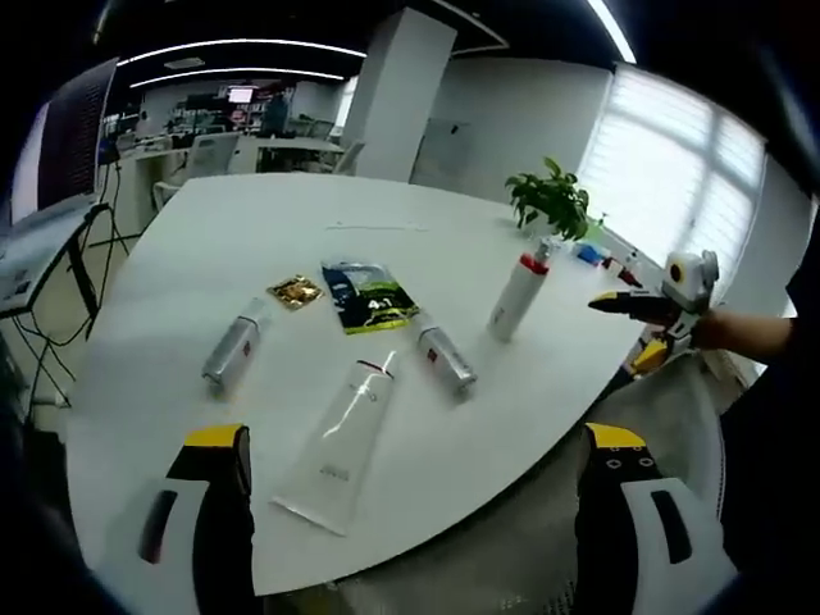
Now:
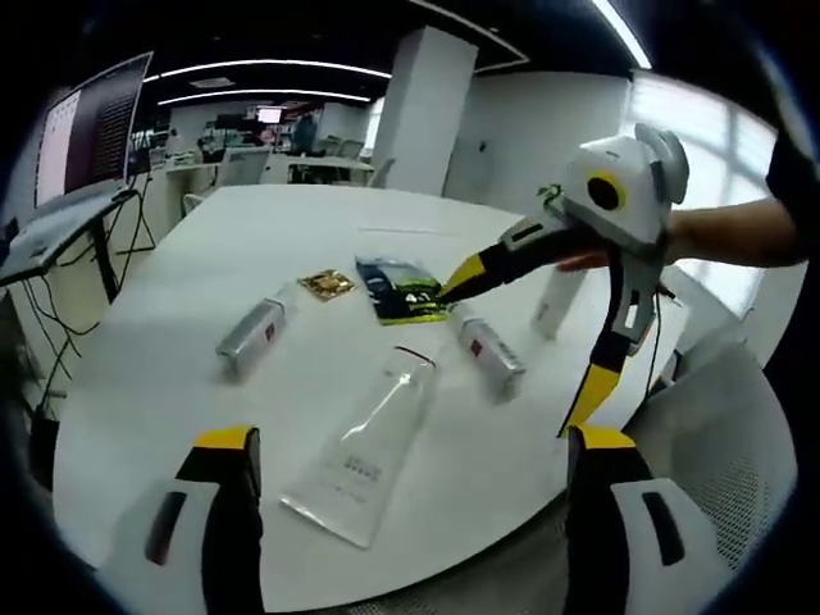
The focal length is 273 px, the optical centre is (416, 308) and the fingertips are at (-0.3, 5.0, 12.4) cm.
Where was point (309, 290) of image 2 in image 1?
[278, 299]
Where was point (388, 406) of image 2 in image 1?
[353, 417]
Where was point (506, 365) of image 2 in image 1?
[459, 375]
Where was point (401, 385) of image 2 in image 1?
[362, 396]
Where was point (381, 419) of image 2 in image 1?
[347, 428]
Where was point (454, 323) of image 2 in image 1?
[413, 331]
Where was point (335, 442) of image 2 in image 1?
[311, 449]
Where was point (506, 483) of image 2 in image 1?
[459, 478]
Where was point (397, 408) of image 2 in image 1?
[359, 417]
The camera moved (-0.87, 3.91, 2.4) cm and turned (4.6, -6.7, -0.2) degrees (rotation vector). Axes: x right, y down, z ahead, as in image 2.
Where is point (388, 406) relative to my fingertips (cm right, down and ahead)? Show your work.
In image 1: (353, 417)
Lens distortion: too large to triangulate
Depth by eye ≈ 18.7 cm
Right of the camera ≈ -2.0 cm
Down from the camera ≈ 7.1 cm
From the fingertips = (right, down, depth) − fingertips = (-2.0, 7.1, 18.7) − (-0.3, 5.0, 12.4) = (-1.7, 2.1, 6.3) cm
Between the fingers? no
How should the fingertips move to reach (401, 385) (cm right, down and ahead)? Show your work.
In image 1: (362, 396)
Lens distortion: too large to triangulate
Depth by eye ≈ 20.2 cm
Right of the camera ≈ -1.1 cm
Down from the camera ≈ 5.9 cm
From the fingertips = (right, down, depth) − fingertips = (-1.1, 5.9, 20.2) − (-0.3, 5.0, 12.4) = (-0.8, 0.9, 7.8) cm
Between the fingers? no
